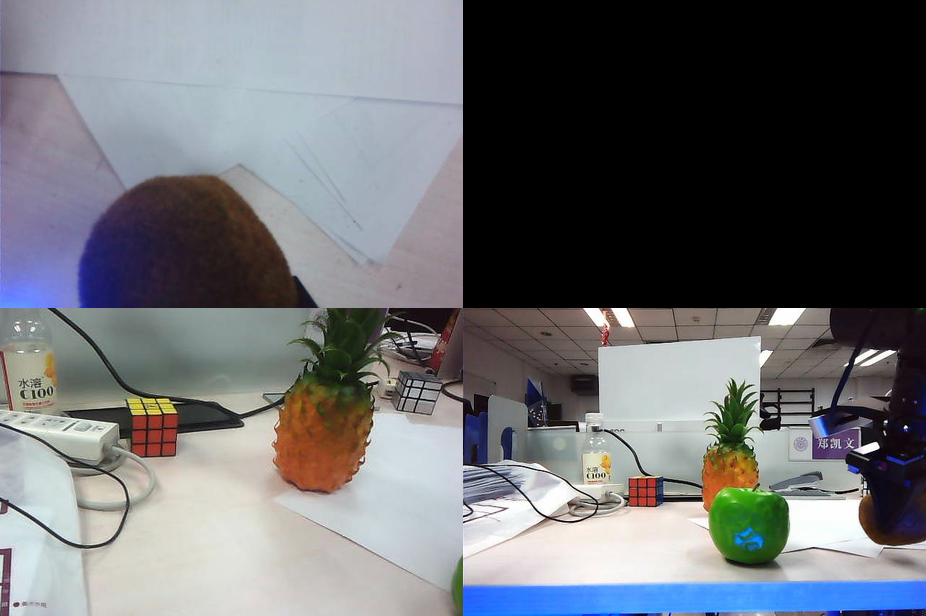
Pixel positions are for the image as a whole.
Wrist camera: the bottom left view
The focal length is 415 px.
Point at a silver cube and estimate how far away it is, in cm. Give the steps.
Position in the image: (416, 391)
Endpoints: (413, 412), (419, 372)
Apparent size = sqrt((419 - 413)^2 + (412 - 372)^2) = 40 px
True size ≈ 6.9 cm
Depth = focal length * true size / apparent size = 415 * 6.9 / 40 = 71.6 cm
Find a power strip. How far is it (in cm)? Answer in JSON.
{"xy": [52, 430], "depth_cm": 46.8}
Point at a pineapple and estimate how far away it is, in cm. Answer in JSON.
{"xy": [325, 434], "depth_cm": 42.5}
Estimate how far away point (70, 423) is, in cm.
49.1
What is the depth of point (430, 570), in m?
0.364
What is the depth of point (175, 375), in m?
0.721
